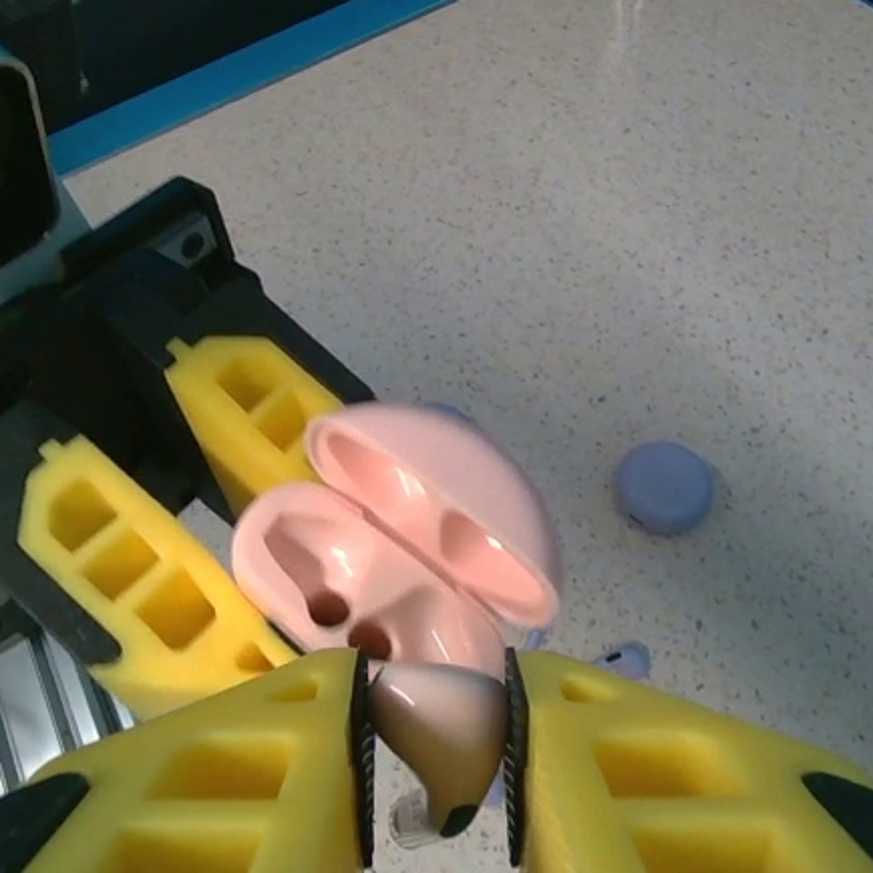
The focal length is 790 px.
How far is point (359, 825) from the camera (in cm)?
7.6
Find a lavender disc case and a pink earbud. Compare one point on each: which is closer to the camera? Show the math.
Lavender disc case: at (664, 485), depth: about 40.5 cm
Pink earbud: at (445, 723), depth: about 8.2 cm
Depths: 8.2 < 40.5
Answer: pink earbud
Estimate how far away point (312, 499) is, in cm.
12.9
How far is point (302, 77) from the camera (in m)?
0.650
